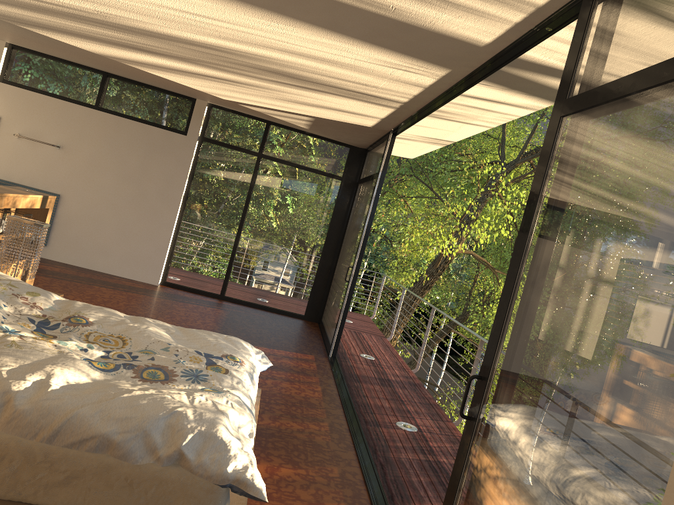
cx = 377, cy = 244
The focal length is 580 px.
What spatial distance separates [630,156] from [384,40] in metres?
1.79

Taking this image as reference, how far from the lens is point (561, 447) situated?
1.54 m

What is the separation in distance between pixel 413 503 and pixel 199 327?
3.45 meters

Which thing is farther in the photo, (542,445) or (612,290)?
(542,445)

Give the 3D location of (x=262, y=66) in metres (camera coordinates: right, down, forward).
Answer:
(-0.78, -1.20, 3.92)

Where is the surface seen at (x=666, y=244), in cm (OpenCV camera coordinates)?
(67, 0, 135)

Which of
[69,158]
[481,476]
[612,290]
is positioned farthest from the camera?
[69,158]

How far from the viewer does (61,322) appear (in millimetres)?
2782

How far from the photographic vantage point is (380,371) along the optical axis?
618 cm

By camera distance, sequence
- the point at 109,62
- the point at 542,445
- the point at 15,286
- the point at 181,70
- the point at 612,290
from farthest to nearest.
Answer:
the point at 109,62 → the point at 181,70 → the point at 15,286 → the point at 542,445 → the point at 612,290

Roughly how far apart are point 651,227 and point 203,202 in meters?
6.97

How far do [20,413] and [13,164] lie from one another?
6.47m

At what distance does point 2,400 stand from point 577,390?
180 centimetres

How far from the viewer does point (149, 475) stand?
1.92m

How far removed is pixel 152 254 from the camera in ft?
24.7

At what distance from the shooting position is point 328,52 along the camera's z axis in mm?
3391

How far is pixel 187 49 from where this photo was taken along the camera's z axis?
3.71 metres

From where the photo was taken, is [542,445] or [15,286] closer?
[542,445]

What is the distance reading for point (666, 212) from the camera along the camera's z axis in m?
1.38

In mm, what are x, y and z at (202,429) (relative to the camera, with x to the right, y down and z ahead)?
(-614, 651, 2035)

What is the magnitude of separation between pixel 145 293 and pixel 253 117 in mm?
2664

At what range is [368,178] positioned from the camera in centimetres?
690

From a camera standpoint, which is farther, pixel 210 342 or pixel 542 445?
pixel 210 342
